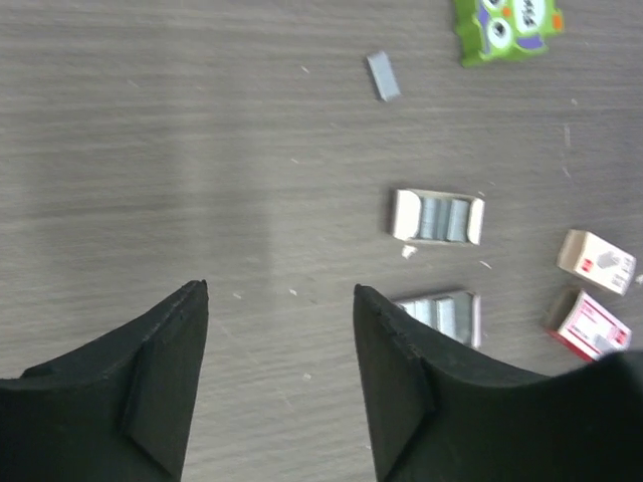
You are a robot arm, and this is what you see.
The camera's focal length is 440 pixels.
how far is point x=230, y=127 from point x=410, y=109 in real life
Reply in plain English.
11.7 centimetres or so.

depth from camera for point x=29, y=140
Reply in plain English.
The depth is 20.4 centimetres.

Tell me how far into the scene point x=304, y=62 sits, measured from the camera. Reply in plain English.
The camera is 25.2 centimetres from point x=304, y=62.

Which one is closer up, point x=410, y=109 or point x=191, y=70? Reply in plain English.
Point x=191, y=70 is the nearer one.

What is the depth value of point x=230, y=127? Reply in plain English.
Looks like 24.0 centimetres.

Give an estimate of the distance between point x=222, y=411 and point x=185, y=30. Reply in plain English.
roughly 21.8 centimetres

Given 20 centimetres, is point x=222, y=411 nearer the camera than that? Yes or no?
No

